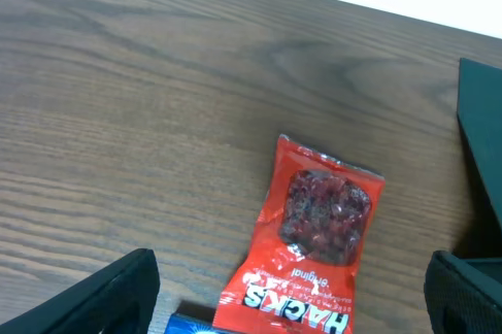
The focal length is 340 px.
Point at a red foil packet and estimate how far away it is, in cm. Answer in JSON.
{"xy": [288, 294], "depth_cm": 27.1}
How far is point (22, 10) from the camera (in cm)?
34.0
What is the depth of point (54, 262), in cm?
27.4
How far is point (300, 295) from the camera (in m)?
0.272
